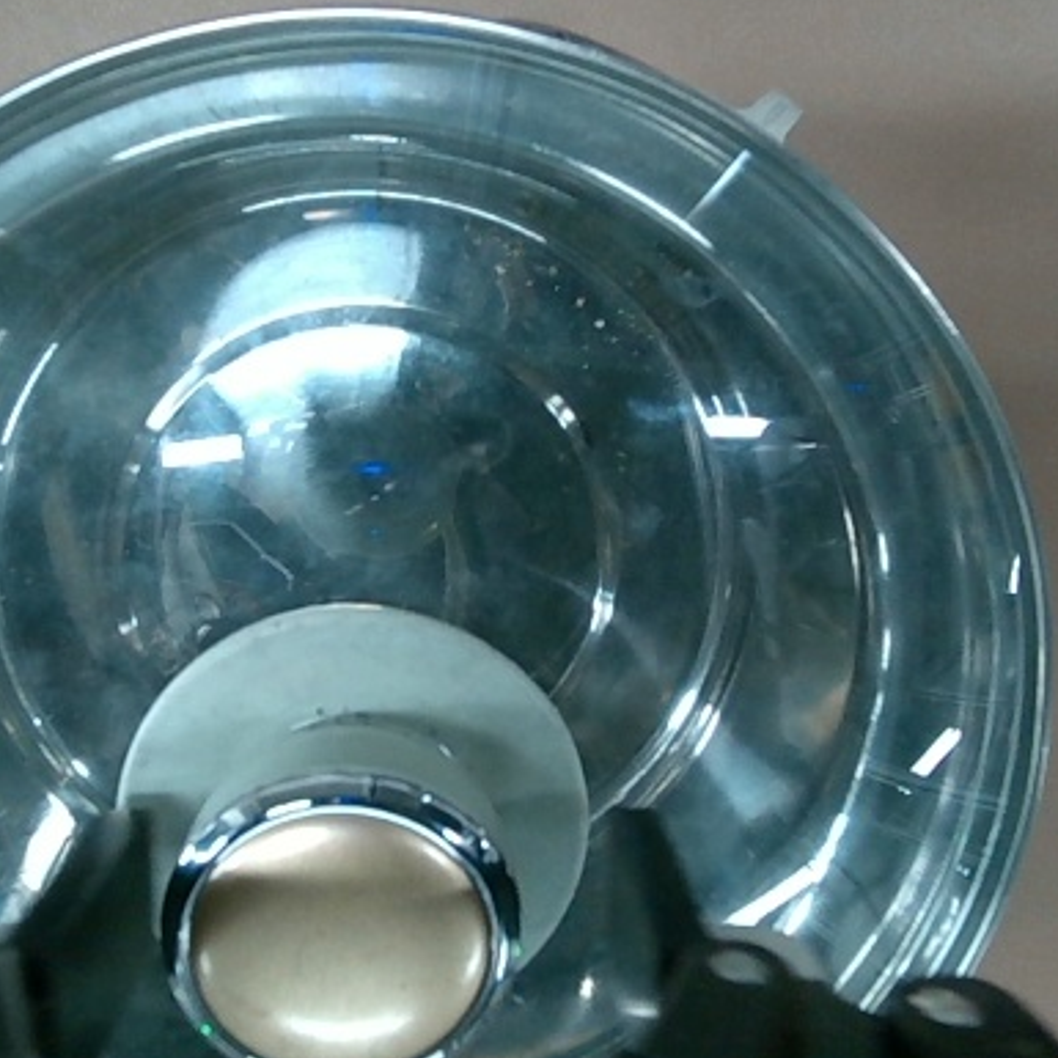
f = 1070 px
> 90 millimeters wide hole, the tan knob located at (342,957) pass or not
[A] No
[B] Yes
B
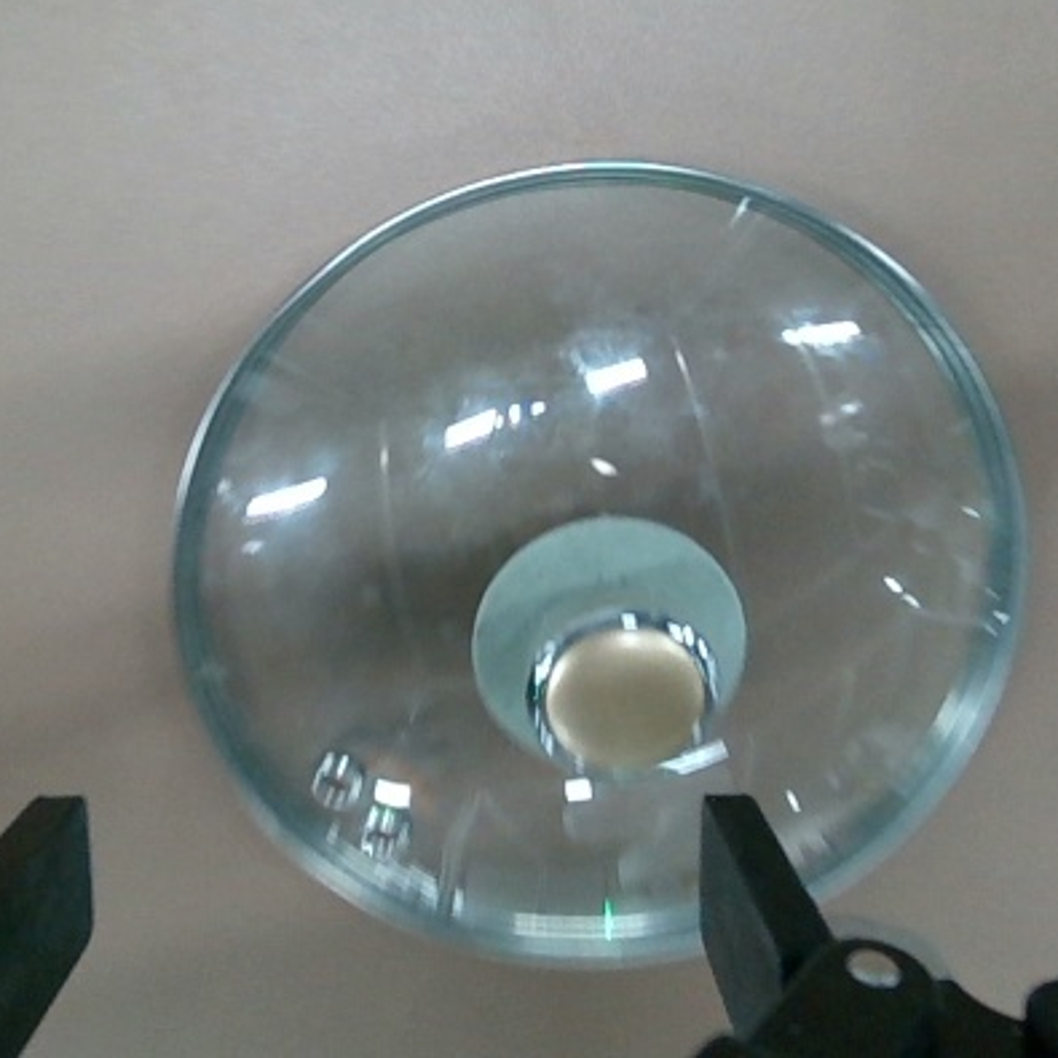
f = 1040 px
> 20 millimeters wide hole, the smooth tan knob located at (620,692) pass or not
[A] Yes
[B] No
B
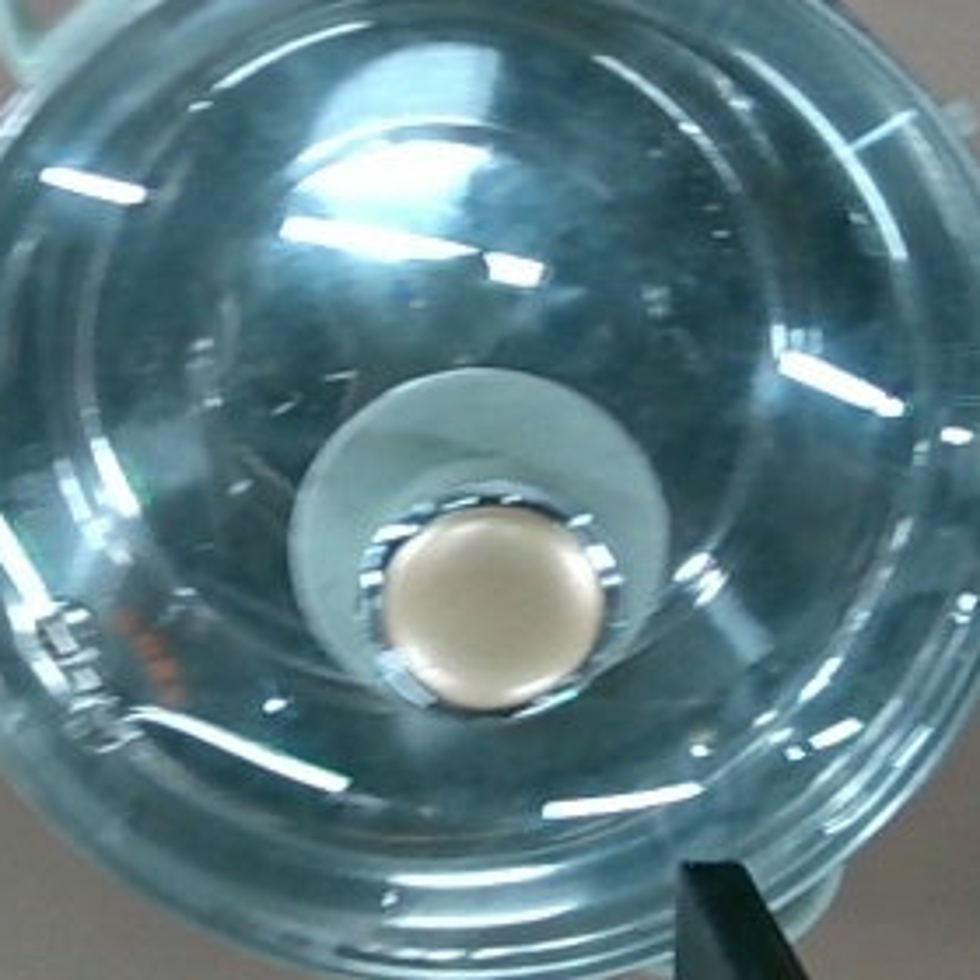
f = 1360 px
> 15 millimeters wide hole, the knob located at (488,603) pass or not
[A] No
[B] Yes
A
